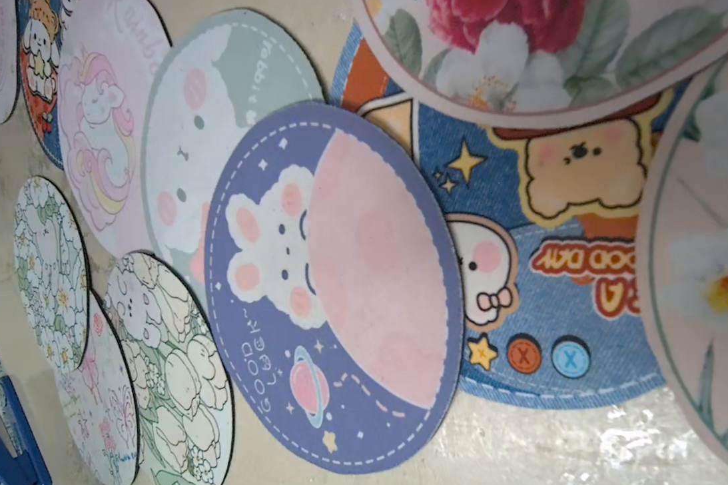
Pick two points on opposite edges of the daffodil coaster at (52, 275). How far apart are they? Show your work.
Physical size ≈ 17.7 cm
Edges: (47, 181), (54, 369)
Size in the image = √((54 − 47)² + (369 − 181)²) = 188 px
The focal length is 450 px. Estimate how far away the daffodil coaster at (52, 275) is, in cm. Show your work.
Distance from the camera = focal length × physical size ÷ size in the image = 450 × 17.7 ÷ 188 = 42.4 cm
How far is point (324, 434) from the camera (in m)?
0.248
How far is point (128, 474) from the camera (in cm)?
39.6
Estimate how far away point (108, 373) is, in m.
0.389
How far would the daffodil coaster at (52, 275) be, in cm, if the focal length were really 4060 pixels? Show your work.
Distance from the camera = focal length × physical size ÷ size in the image = 4060 × 17.7 ÷ 188 = 382.2 cm
